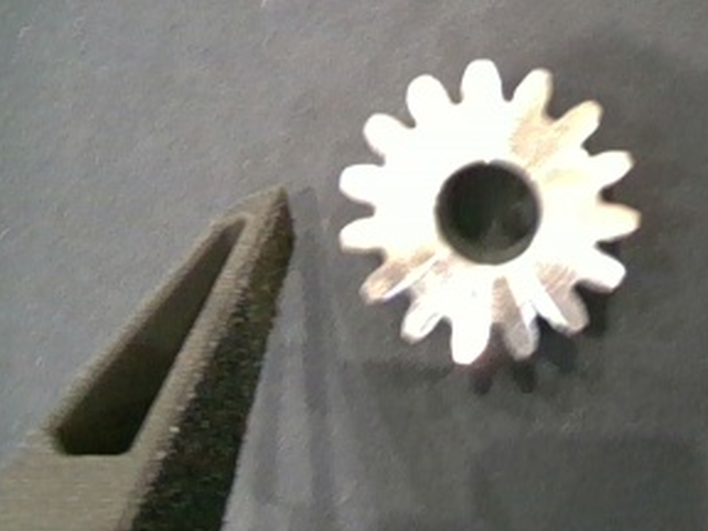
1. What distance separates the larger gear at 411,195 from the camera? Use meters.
0.111 m
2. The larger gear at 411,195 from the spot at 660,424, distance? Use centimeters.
6.4 cm
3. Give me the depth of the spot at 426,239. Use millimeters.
111 mm
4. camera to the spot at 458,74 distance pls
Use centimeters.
13.3 cm
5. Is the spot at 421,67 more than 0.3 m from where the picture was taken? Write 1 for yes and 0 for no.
0
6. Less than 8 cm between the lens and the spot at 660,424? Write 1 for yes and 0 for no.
0
